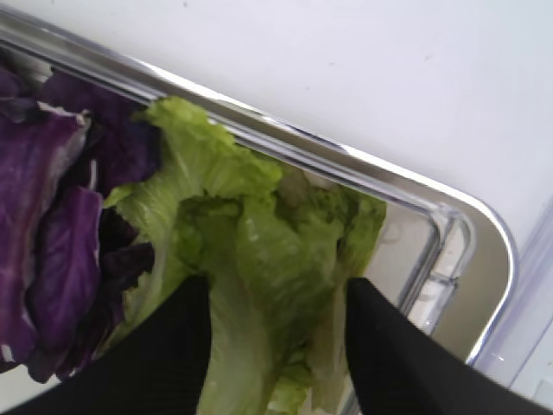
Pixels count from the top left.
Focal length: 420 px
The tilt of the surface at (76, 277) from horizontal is 8 deg.
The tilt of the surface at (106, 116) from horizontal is 6 deg.
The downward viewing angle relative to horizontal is 75 deg.
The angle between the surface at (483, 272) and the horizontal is 51 deg.
